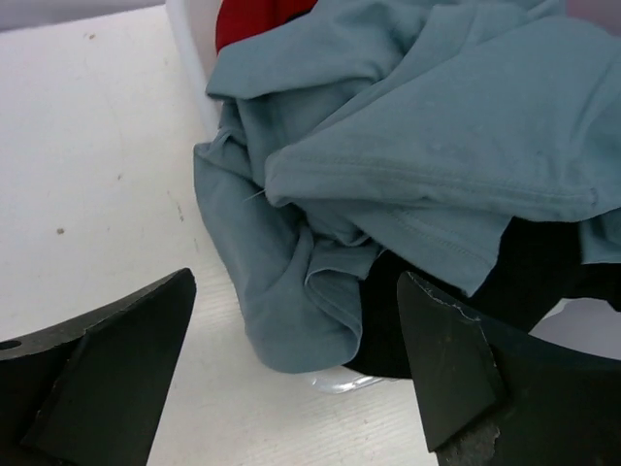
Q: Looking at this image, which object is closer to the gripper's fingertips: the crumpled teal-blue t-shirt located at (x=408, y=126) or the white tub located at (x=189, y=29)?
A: The crumpled teal-blue t-shirt.
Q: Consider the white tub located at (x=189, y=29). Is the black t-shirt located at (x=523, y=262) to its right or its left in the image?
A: Right.
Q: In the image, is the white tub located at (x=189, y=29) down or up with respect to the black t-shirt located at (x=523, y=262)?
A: Up.
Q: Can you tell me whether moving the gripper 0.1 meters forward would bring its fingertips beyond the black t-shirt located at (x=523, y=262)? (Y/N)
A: Y.
